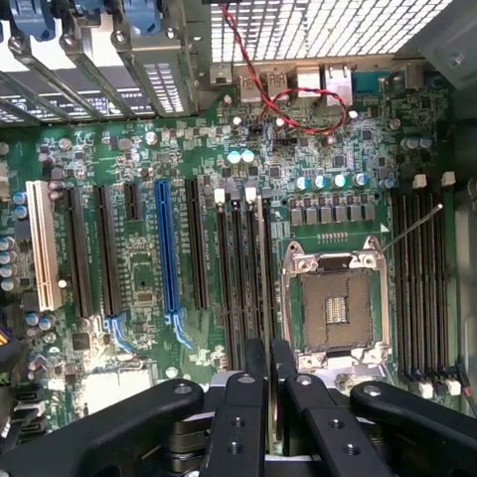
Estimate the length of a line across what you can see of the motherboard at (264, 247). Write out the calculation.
Physical span ≈ 32.0 cm
Opposite edges: (0, 262), (453, 237)
Apparent span = √((453 − 0)² + (262 − 237)²) = 454 px
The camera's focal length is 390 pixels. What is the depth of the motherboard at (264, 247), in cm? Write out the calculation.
Depth = focal length × physical span / apparent span = 390 × 32.0 / 454 = 27.5 cm
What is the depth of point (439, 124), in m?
0.280
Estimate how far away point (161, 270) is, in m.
0.274
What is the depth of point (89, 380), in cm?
27.4
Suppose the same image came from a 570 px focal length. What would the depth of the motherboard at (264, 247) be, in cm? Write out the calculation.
Depth = focal length × physical span / apparent span = 570 × 32.0 / 454 = 40.2 cm
